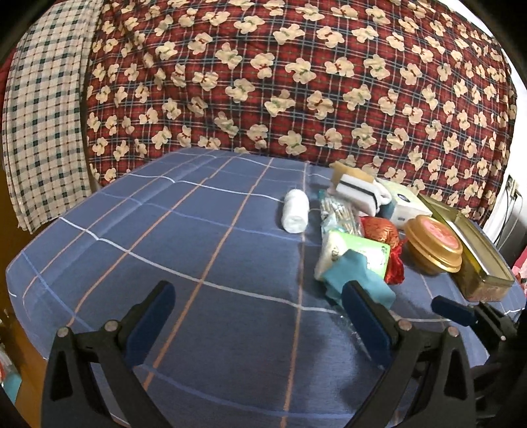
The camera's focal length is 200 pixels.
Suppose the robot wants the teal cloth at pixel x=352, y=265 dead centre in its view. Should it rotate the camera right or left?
right
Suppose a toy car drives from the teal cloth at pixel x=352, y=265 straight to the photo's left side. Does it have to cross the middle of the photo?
yes
